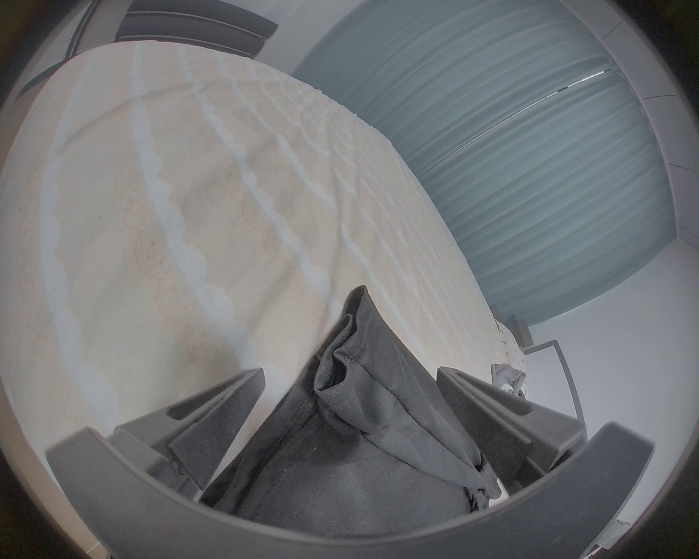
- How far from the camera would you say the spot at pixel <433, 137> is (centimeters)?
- 110.3cm
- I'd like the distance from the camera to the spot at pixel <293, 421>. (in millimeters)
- 89mm
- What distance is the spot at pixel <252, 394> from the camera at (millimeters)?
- 77mm
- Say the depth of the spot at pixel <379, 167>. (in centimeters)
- 46.7cm
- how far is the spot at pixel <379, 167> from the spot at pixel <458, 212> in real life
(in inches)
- 44.7in
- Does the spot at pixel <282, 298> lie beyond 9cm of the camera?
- yes
